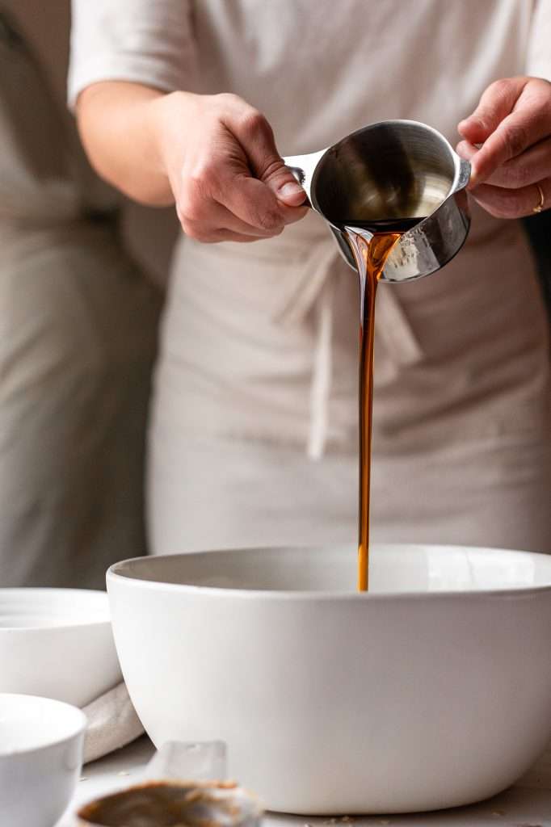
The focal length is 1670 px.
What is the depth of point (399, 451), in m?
1.32
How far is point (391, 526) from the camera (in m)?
1.31
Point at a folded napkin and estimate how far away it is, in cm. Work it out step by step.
Pixel: (110, 723)
Opposite edges: (86, 762), (125, 684)
Apparent size = sqrt((125 - 86)**2 + (762 - 684)**2) = 87 px
Physical size ~ 4.4 cm
Distance = focal length * physical size / apparent size = 1670 * 4.4 / 87 = 84.5 cm
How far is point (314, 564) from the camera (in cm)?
90.5
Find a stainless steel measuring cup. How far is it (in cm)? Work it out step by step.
Pixel: (391, 194)
Opposite edges: (294, 156), (468, 232)
Apparent size = sqrt((468 - 294)**2 + (232 - 156)**2) = 190 px
Physical size ~ 10.7 cm
Distance = focal length * physical size / apparent size = 1670 * 10.7 / 190 = 94.0 cm
